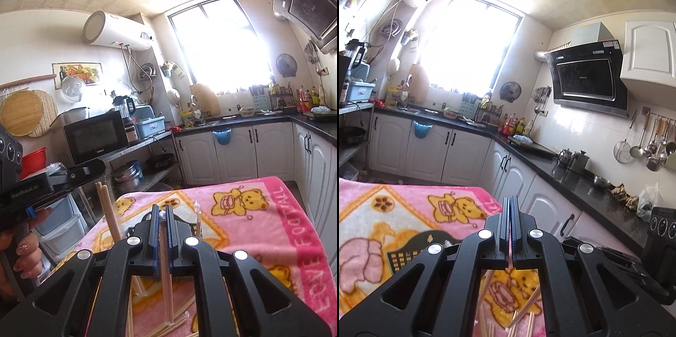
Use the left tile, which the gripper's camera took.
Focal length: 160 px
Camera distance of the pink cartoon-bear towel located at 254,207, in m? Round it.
0.47 m

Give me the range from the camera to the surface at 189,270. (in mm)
67 mm

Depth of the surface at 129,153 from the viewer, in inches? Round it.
65 in

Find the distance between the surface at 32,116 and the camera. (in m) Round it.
0.79 m

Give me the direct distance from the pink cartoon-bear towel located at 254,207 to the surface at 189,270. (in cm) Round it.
49 cm

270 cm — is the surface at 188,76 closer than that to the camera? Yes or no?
Yes

